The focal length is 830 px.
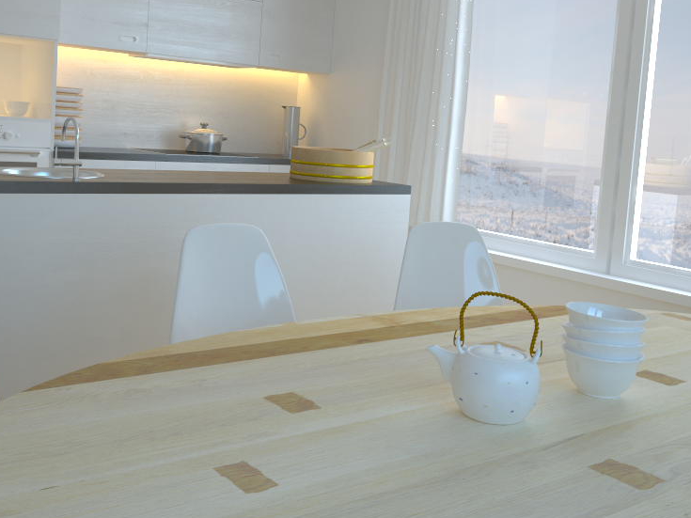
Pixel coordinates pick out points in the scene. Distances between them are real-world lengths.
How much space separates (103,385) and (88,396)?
6cm

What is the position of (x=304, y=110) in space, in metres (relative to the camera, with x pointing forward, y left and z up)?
(6.05, 0.30, 1.09)

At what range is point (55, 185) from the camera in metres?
2.72

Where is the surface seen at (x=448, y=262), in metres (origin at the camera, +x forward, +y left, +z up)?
(2.80, -0.35, -0.01)

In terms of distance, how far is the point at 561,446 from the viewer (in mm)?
1330

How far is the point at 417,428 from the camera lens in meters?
1.36

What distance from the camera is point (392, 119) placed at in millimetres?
5161

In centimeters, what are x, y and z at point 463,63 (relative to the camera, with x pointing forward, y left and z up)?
(476, -69, 113)

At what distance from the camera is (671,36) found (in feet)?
12.8

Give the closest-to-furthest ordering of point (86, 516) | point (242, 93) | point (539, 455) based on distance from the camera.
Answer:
1. point (86, 516)
2. point (539, 455)
3. point (242, 93)

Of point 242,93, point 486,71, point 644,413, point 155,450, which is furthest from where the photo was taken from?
point 242,93

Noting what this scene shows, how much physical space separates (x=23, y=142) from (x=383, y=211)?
2.08 meters

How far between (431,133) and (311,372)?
3.48m

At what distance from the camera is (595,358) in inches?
60.7

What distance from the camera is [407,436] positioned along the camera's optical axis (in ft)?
4.34

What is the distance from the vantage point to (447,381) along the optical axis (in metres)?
1.46

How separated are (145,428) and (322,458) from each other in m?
0.28

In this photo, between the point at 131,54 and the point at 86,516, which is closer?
the point at 86,516

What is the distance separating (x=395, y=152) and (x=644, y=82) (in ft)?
5.42

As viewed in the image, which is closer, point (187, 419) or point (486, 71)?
point (187, 419)

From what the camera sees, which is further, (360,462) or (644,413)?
(644,413)

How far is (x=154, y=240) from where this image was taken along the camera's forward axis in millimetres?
2977

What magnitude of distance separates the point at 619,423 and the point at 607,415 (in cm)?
4
